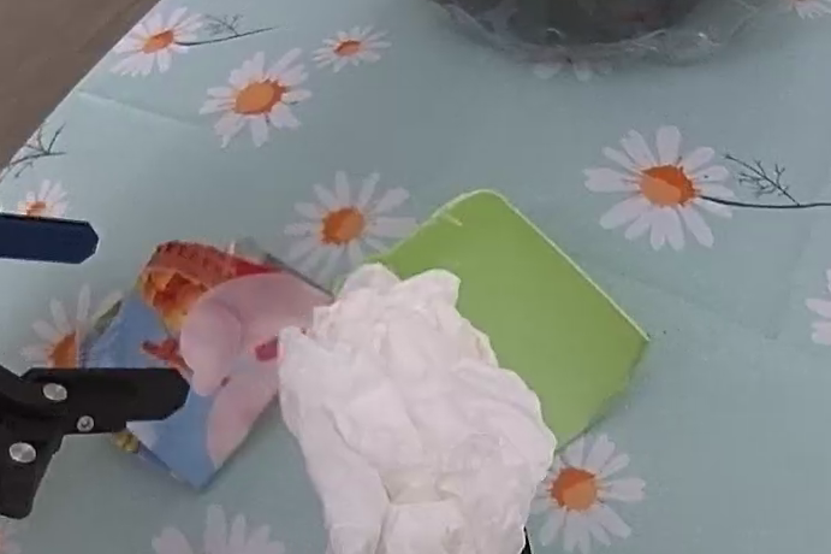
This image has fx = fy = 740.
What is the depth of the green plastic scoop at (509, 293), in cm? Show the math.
Real span ≈ 8.7 cm
Edges: (432, 216), (614, 398)
Span in the image = sqrt((614 - 432)^2 + (398 - 216)^2) = 257 px
Depth = focal length * real span / span in the image = 740 * 8.7 / 257 = 25.1 cm
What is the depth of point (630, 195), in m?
0.282
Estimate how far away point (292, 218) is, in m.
0.310
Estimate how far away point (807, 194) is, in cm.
26.7
